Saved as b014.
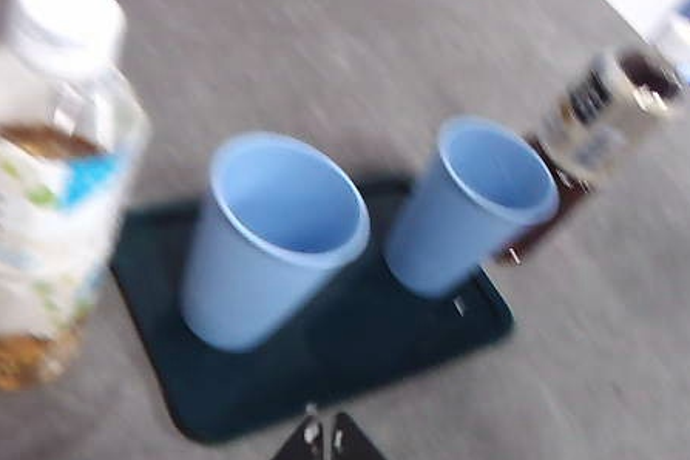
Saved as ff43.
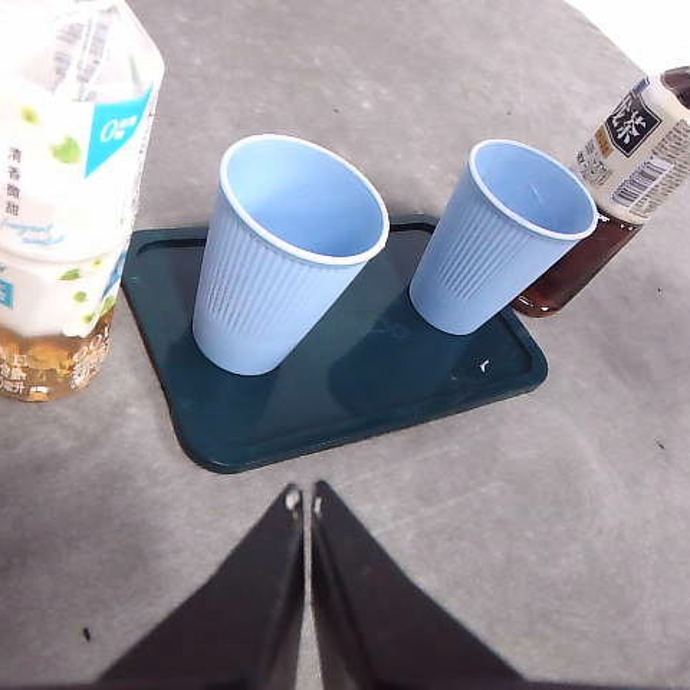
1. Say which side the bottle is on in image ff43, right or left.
right
